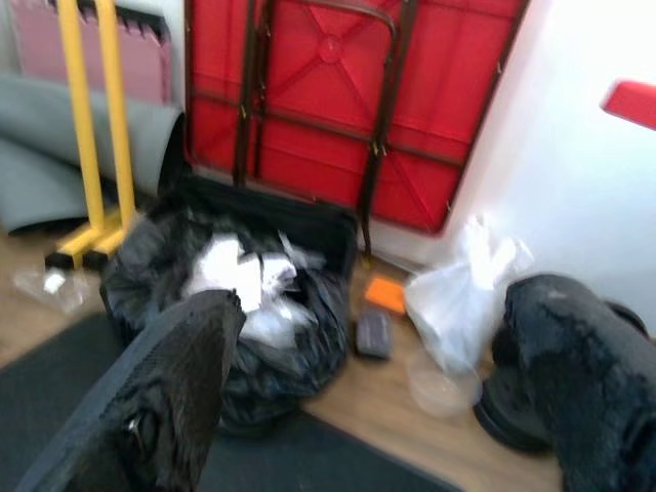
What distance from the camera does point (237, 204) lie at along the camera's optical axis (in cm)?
101.4

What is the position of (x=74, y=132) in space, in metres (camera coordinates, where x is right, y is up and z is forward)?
(-0.685, 0.294, 1.115)

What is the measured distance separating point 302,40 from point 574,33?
64.8 cm

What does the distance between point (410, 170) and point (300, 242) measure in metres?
0.37

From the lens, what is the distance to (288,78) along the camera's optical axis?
1134mm

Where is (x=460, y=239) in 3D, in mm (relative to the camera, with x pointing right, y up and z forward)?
(365, 7, 1143)

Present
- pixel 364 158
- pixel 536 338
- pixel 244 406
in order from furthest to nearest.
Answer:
pixel 364 158, pixel 244 406, pixel 536 338

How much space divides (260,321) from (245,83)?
26.00 inches

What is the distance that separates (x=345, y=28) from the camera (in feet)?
3.38

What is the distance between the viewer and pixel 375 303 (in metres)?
1.16

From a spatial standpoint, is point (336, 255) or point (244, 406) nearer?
point (244, 406)

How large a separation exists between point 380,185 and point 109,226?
80.8 centimetres

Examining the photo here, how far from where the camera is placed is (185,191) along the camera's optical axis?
101.3 centimetres

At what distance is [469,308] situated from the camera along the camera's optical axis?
1.00 meters

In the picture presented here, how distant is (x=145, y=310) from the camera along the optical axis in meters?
0.75

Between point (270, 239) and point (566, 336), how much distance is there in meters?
0.93

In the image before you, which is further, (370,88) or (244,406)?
(370,88)

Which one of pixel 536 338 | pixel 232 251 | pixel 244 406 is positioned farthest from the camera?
pixel 232 251

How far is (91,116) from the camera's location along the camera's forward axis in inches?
41.76

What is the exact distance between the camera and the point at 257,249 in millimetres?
954

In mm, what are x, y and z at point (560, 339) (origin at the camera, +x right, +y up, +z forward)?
(45, -19, 80)

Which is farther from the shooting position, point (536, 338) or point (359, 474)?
point (359, 474)

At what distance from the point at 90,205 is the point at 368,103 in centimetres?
82.2
